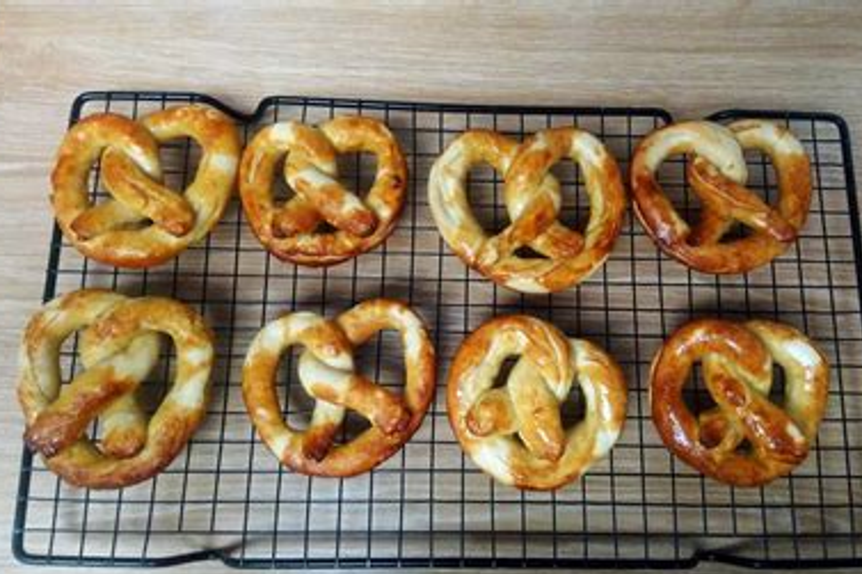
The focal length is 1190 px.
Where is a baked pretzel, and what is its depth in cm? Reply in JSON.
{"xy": [110, 385], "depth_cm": 52.9}
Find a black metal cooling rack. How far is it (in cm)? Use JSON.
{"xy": [453, 305], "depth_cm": 58.2}
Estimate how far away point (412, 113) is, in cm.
61.4
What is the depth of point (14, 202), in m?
0.596
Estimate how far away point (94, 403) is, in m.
0.527
